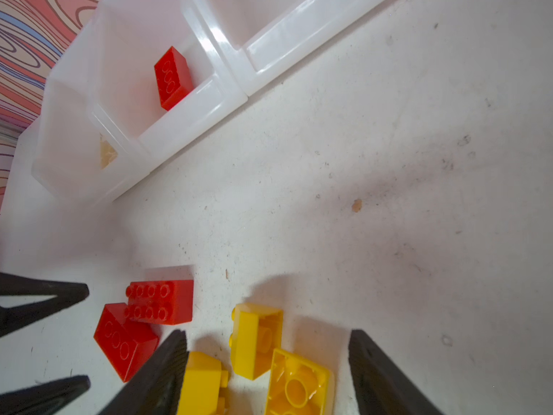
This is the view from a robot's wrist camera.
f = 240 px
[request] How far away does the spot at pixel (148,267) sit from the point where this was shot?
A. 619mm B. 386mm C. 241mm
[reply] C
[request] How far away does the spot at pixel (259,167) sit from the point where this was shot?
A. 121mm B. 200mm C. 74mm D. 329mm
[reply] B
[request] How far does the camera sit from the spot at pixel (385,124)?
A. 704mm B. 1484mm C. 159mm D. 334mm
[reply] C
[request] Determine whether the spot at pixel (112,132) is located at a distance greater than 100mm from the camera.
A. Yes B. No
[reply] A
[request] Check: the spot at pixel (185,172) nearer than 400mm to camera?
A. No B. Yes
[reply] B
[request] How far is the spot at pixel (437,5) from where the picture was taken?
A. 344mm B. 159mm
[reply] B
